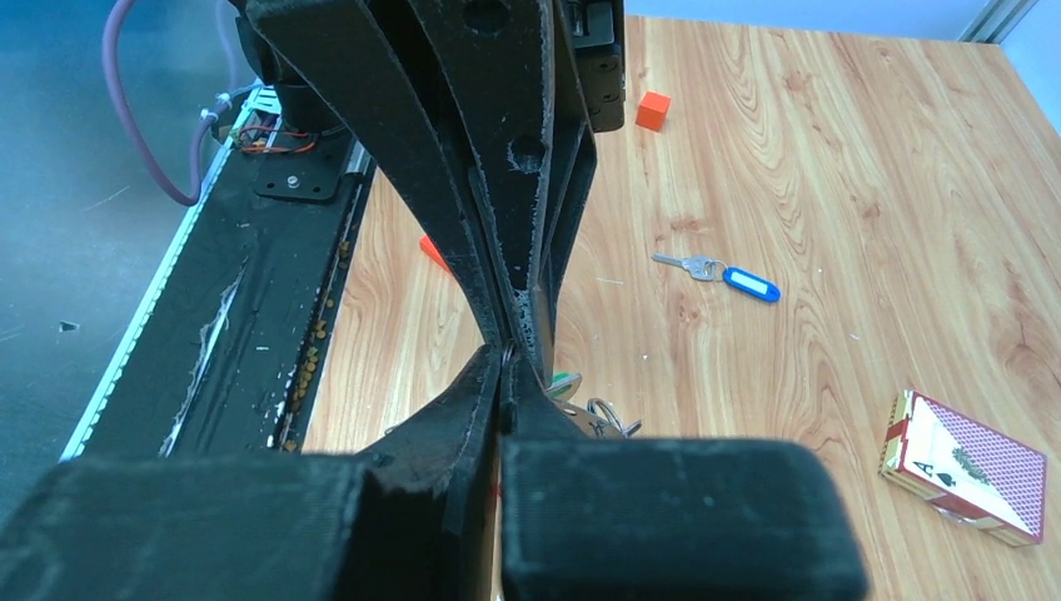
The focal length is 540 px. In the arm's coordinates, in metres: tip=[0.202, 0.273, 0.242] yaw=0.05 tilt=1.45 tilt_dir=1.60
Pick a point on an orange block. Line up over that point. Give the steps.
Orange block: pixel (653, 107)
Spot straight below the gripper: (482, 520)
Offset right in the image ≈ 0.152 m
Offset up in the image ≈ 0.376 m
Image right, in the arm's axes = (cos(yaw), sin(yaw)) = (cos(0.05), sin(0.05)) = (0.999, 0.050)
Image up, in the arm's axes = (-sin(yaw), cos(yaw)) = (-0.050, 0.999)
Move = offset right × image right + offset up × image up = 0.152 × (0.999, 0.050) + 0.376 × (-0.050, 0.999) = (0.133, 0.383) m
Goal = tip + move = (0.202, 0.273) + (0.133, 0.383) = (0.335, 0.656) m
Distance to move = √(0.133² + 0.383²) = 0.405 m
Lined up before the move (within 0.02 m)? 0.405 ≥ 0.02, so no
